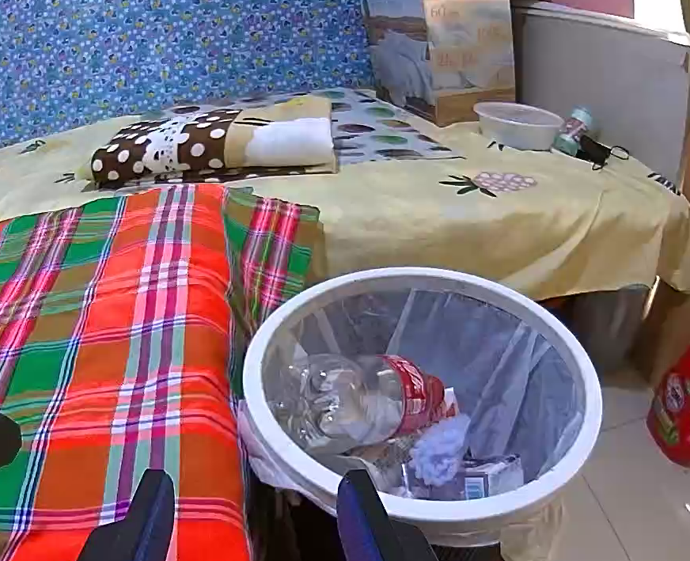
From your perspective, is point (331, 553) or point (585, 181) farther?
point (585, 181)

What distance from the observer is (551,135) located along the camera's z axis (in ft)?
3.60

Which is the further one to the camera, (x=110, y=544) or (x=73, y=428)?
(x=73, y=428)

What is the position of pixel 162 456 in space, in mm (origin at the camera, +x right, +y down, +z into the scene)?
(-97, 94, 237)

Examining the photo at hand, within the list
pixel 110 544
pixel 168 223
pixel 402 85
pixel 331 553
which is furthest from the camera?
pixel 402 85

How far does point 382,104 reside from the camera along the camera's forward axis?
56.64 inches

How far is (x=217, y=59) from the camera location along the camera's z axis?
142.6 cm

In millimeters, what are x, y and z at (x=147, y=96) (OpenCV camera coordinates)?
(-602, -622, 1415)

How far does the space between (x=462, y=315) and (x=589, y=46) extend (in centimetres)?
104.6

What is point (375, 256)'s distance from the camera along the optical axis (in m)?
0.73

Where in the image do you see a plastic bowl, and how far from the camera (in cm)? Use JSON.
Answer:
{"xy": [520, 124], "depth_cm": 107.9}

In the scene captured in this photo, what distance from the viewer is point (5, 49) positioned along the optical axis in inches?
46.10

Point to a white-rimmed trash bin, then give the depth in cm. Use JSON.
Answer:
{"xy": [591, 429], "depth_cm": 26.0}

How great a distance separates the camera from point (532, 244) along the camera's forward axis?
781 millimetres

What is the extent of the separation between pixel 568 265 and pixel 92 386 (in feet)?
2.54

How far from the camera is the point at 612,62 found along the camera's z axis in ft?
3.22

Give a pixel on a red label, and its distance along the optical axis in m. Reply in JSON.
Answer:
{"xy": [420, 394], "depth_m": 0.321}

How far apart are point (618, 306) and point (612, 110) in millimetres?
484

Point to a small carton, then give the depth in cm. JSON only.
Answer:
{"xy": [488, 476], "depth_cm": 28.8}

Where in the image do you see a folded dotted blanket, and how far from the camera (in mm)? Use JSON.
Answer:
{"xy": [215, 144], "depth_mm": 861}

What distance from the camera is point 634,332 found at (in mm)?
1017

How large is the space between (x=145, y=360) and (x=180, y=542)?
0.15 m

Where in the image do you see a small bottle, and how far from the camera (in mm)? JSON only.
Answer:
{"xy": [575, 128], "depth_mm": 1067}
